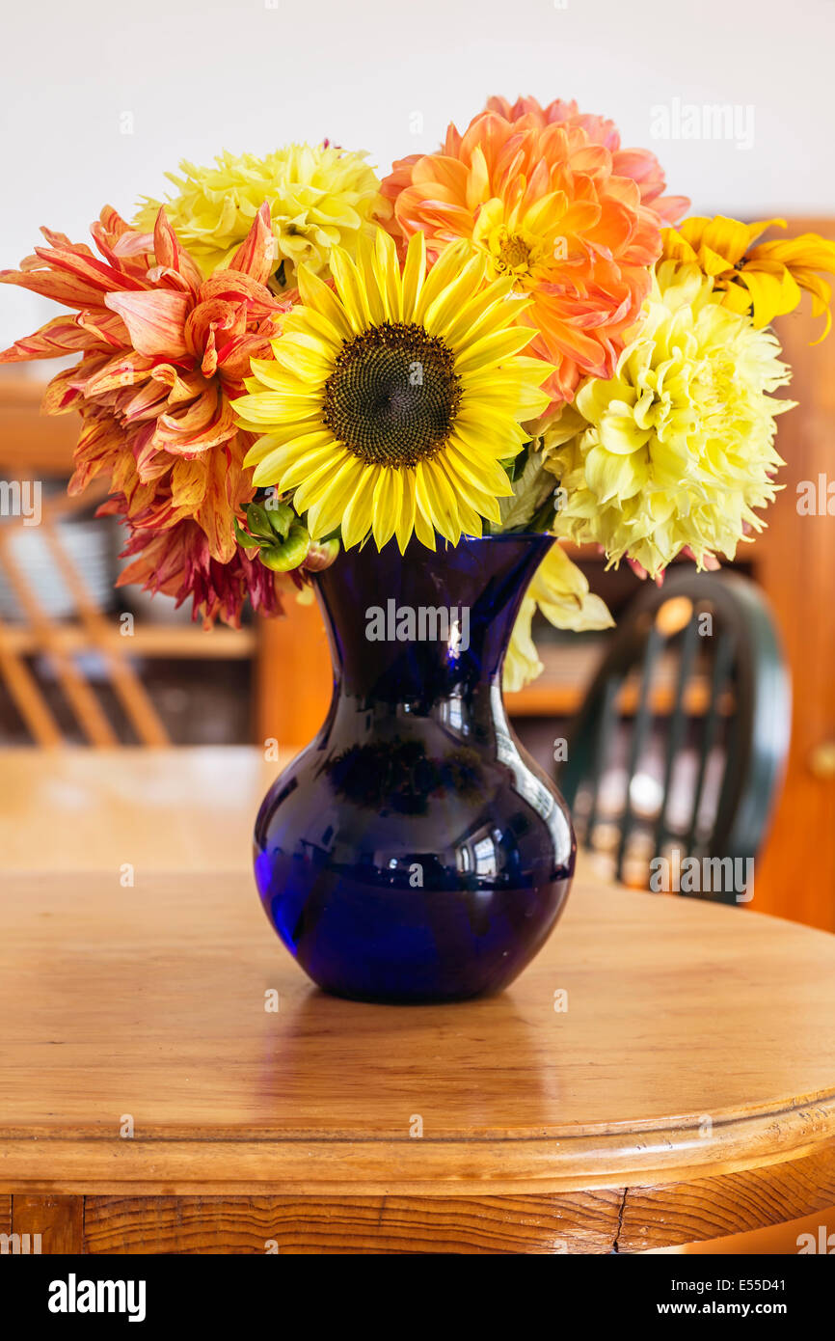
Operator: Ranking the sunflower at pixel (x=395, y=396) and the dark green chair back by distance from the camera, which comes out farther?
Robot: the dark green chair back
Operator: If I'm looking through this camera, how far away is the blue glass vase in centimetres? Roughly is fine.
Robot: approx. 105 centimetres
Operator: What is the true 3D distance from the dark green chair back at pixel (x=681, y=721) to the blue glass vase at pixel (x=416, y=784) in centimetres? Roughly is fine.
Robot: approx. 85 centimetres
